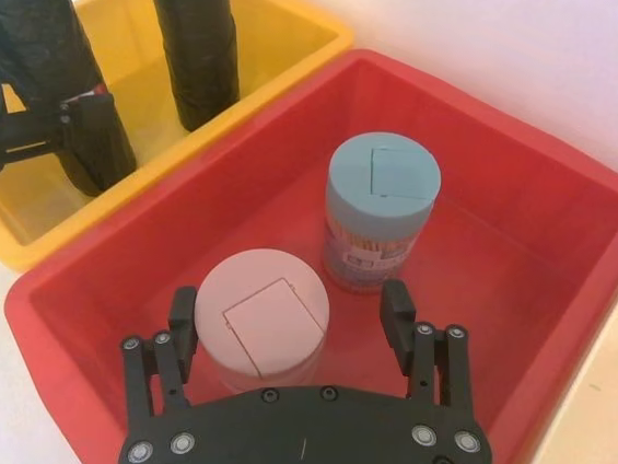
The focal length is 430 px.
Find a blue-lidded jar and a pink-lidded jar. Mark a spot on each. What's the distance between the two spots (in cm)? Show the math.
Blue-lidded jar: pixel (380, 188), depth ≈ 17.9 cm
Pink-lidded jar: pixel (263, 313), depth ≈ 15.0 cm
Offset across the image ≈ 6.6 cm
Depth offset = 17.9 - 15.0 = 2.9 cm
Total distance = √(offset across the image² + depth offset²) = √(6.6² + 2.9²) = 7.2 cm
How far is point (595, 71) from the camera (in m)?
0.21
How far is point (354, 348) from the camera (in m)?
0.23
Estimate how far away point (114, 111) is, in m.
0.25
